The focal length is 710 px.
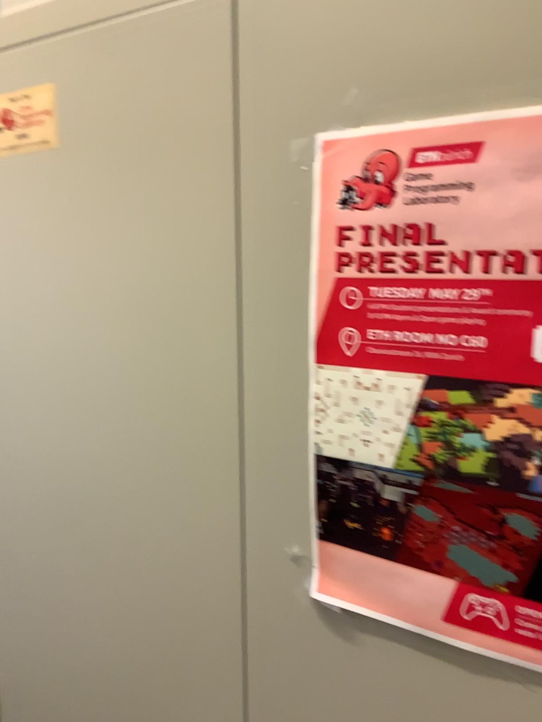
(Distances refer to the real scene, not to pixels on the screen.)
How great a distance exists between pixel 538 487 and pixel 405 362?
0.14 m

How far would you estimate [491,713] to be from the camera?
0.58 m

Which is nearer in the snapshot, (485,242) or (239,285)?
(485,242)

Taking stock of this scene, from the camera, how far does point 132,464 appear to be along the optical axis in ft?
2.62

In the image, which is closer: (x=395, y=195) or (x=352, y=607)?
(x=395, y=195)

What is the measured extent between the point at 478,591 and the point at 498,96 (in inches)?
14.9

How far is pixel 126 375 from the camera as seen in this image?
78 centimetres

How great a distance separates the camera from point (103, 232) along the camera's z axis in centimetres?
77

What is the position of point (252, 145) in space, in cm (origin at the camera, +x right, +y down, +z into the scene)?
(-2, -19, 64)

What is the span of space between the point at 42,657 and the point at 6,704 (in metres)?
0.15

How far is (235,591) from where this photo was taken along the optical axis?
28.8 inches

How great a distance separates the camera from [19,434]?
92 cm

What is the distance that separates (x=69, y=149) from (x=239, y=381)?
1.10 ft

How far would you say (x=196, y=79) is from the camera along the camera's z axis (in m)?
0.67

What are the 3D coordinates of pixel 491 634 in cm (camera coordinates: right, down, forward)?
(18, 22, 57)

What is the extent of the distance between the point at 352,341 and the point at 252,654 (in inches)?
14.1

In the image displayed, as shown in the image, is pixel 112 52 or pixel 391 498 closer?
pixel 391 498

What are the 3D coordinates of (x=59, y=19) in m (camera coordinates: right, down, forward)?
(-0.23, -0.37, 0.77)

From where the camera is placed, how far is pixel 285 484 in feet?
2.21

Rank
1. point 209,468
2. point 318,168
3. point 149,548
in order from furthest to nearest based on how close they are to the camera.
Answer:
point 149,548
point 209,468
point 318,168

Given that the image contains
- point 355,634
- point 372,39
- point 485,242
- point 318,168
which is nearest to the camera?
point 485,242

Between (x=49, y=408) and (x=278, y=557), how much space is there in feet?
1.19

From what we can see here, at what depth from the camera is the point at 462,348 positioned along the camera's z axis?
55 centimetres
